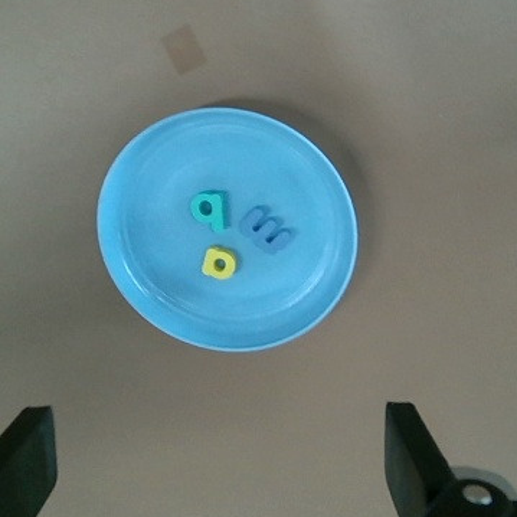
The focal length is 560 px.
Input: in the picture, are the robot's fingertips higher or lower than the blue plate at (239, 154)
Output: lower
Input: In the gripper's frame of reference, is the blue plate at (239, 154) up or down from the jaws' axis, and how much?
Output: up: 3.0 inches
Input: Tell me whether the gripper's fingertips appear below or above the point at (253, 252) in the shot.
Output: below
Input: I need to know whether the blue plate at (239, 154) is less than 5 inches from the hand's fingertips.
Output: no
